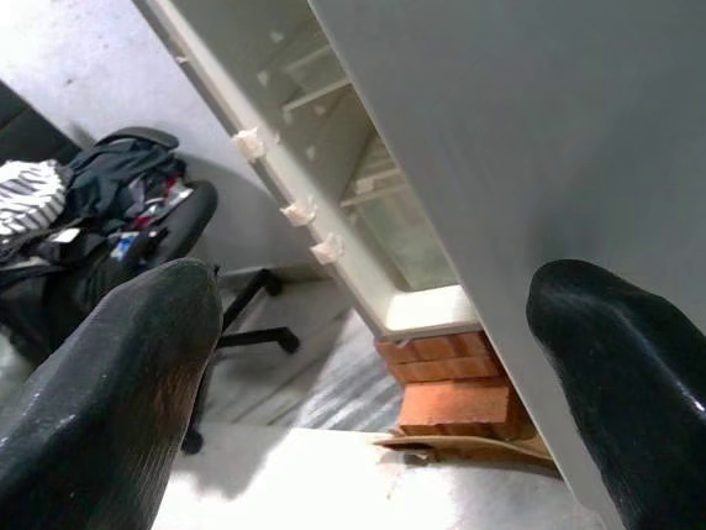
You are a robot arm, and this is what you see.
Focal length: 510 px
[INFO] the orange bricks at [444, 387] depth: 38.4 inches.
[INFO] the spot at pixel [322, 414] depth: 46.1 inches.
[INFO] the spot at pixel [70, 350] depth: 2.5 inches.
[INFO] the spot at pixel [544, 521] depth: 31.4 inches.
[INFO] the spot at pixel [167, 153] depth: 47.6 inches.
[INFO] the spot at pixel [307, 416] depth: 46.8 inches.
